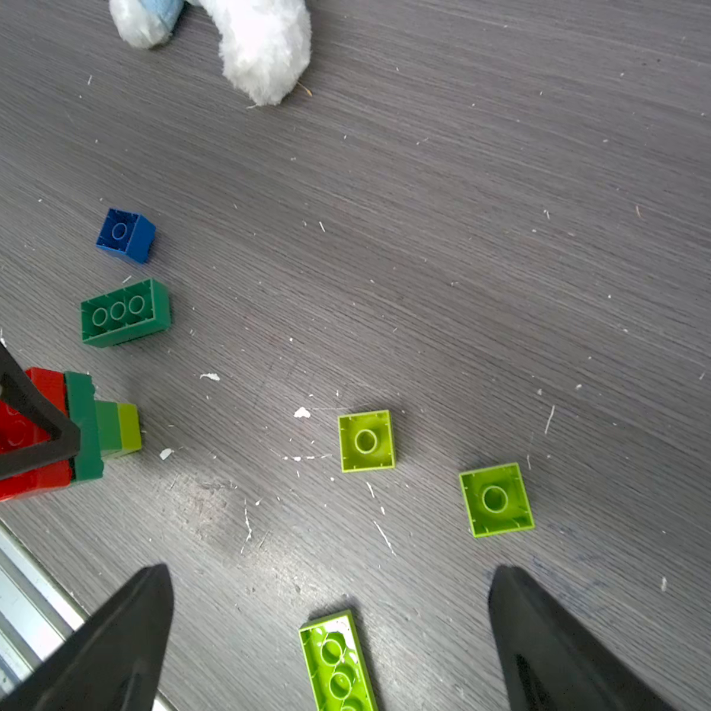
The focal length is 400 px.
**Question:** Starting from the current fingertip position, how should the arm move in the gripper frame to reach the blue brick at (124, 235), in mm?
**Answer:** left: 169, up: 29, forward: 253

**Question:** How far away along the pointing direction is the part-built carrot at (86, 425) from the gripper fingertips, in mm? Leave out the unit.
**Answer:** 137

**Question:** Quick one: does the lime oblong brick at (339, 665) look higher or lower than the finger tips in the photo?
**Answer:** lower

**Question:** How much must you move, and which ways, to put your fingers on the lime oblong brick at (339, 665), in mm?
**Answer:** left: 1, down: 163, forward: 70

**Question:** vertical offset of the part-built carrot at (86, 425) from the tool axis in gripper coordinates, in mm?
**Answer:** down: 55

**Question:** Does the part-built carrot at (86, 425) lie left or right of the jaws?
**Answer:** left

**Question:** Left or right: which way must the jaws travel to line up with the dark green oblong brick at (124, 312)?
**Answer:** left

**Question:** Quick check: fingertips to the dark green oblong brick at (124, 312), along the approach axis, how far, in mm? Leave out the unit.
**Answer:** 215

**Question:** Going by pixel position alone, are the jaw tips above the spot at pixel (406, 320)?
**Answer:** no

